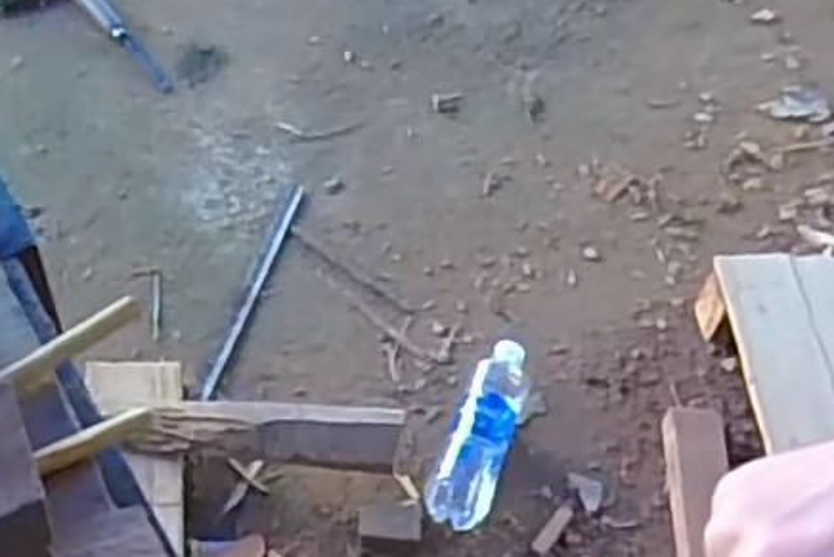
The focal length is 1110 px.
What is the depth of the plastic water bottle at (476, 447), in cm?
115.5
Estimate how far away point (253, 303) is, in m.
1.307
